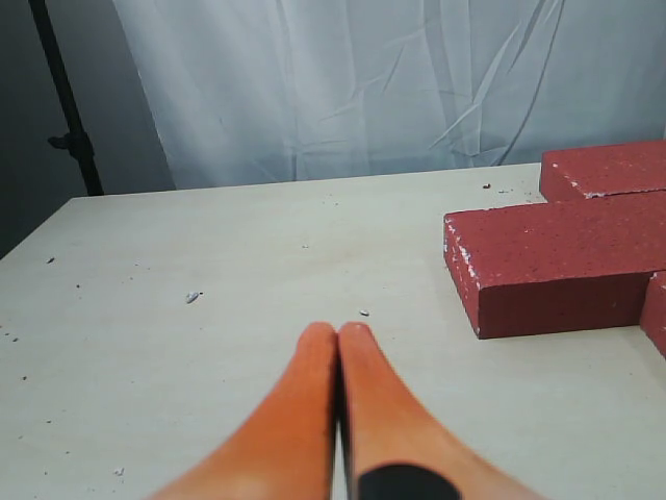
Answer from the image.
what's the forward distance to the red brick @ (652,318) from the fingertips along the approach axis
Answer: approx. 225mm
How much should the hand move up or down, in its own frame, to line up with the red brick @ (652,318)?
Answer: down 120mm
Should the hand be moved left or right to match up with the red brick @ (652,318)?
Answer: right
